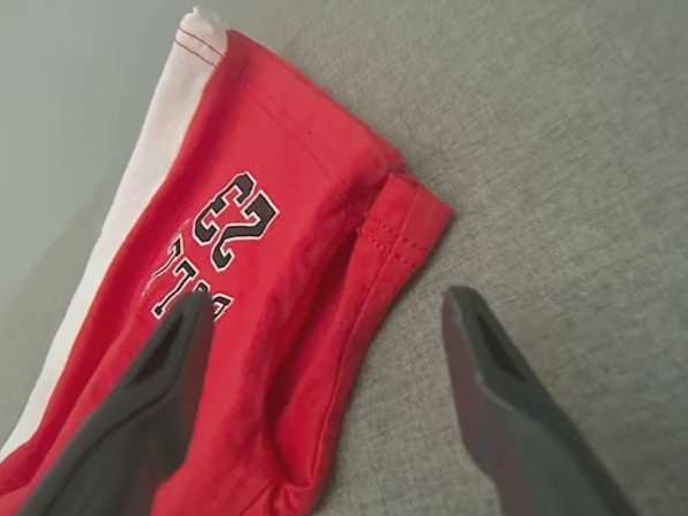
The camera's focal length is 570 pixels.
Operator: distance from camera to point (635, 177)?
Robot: That's 4.7 inches.
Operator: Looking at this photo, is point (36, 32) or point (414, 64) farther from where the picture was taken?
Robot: That would be point (36, 32).
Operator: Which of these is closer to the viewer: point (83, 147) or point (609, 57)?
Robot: Point (609, 57) is closer to the camera.
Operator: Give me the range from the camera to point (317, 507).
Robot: It's 6.1 inches away.
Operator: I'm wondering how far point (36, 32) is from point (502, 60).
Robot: It comes to 25.0 inches.
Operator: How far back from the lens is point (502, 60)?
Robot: About 6.1 inches from the camera.
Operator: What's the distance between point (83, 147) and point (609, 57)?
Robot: Around 30.4 inches.
